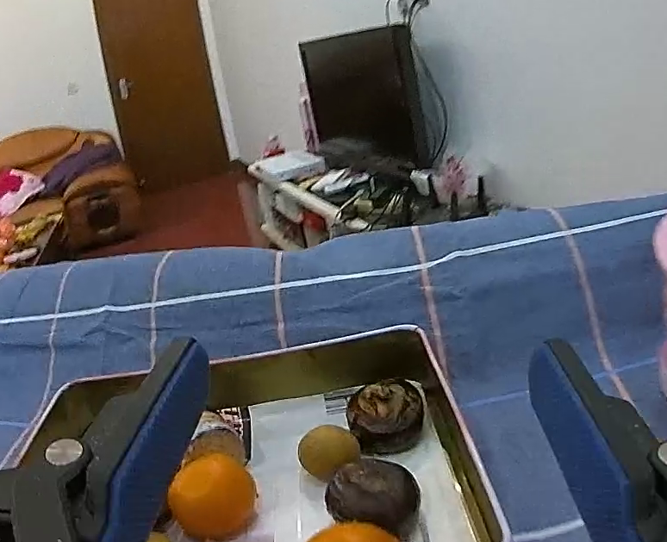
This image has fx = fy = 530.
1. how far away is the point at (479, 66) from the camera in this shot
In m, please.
1.35 m.
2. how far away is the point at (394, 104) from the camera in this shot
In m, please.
1.55 m.
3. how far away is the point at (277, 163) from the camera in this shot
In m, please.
2.26 m.
